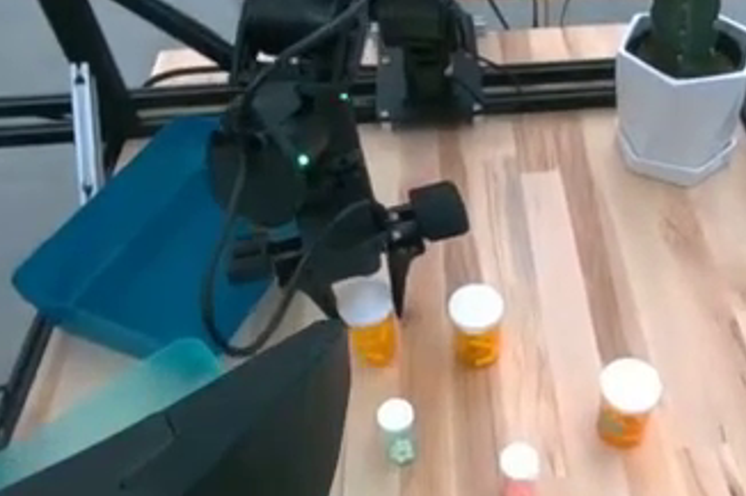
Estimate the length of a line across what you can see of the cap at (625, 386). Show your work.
Real size: about 4.7 cm
Opposite edges: (600, 386), (662, 386)
Size in the image = 662 - 600 = 62 px
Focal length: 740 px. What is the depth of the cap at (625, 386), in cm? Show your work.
Distance from the camera = focal length * real size / size in the image = 740 * 4.7 / 62 = 56.1 cm
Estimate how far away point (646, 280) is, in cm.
72.1
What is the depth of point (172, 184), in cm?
79.3
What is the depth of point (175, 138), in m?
0.785
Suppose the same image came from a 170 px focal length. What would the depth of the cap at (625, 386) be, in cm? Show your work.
Distance from the camera = focal length * real size / size in the image = 170 * 4.7 / 62 = 12.9 cm
